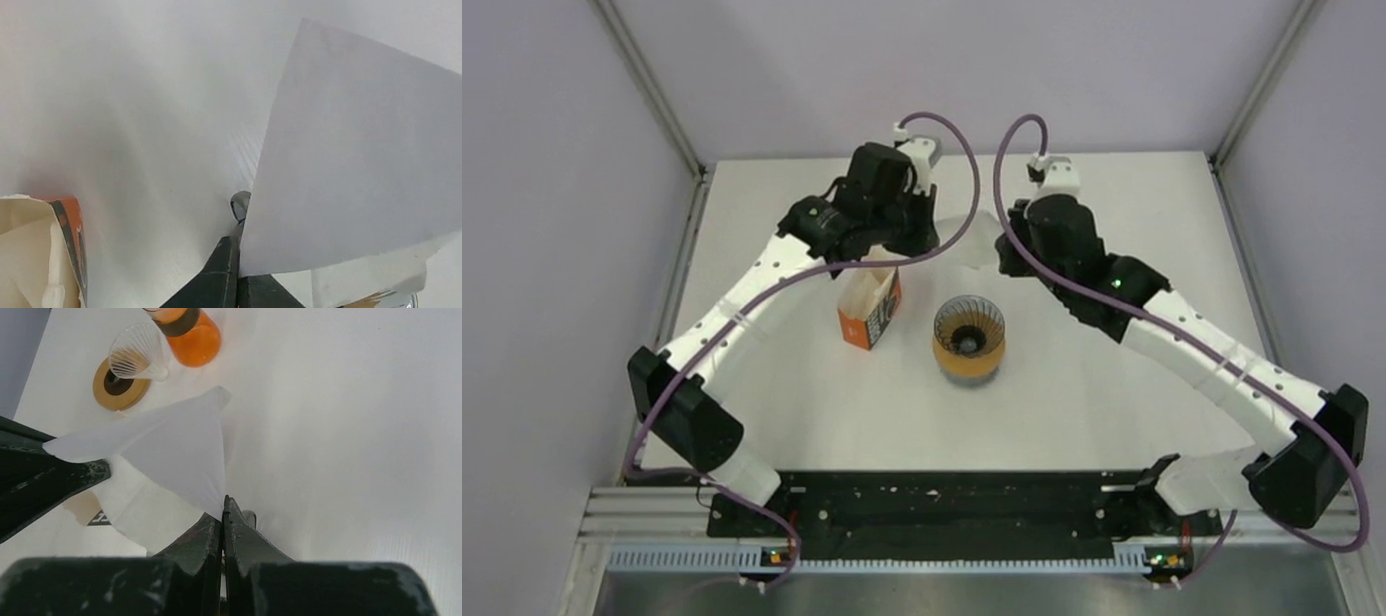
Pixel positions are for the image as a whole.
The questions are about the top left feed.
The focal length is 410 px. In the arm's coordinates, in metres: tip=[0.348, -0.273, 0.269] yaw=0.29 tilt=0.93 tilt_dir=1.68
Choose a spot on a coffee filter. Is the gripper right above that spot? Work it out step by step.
Coffee filter: at (386, 166)
Spot straight below the gripper: (237, 251)
Offset right in the image ≈ 0.043 m
Offset up in the image ≈ 0.029 m
Image right, in the arm's axes = (cos(yaw), sin(yaw)) = (cos(0.29), sin(0.29)) = (0.958, 0.286)
Image up, in the arm's axes = (-sin(yaw), cos(yaw)) = (-0.286, 0.958)
Move = offset right × image right + offset up × image up = 0.043 × (0.958, 0.286) + 0.029 × (-0.286, 0.958) = (0.033, 0.040) m
Target = tip + move = (0.348, -0.273) + (0.033, 0.040) = (0.381, -0.233) m
Distance to move = √(0.033² + 0.040²) = 0.052 m
Lined up (within 0.02 m)? 0.052 ≥ 0.02, so no
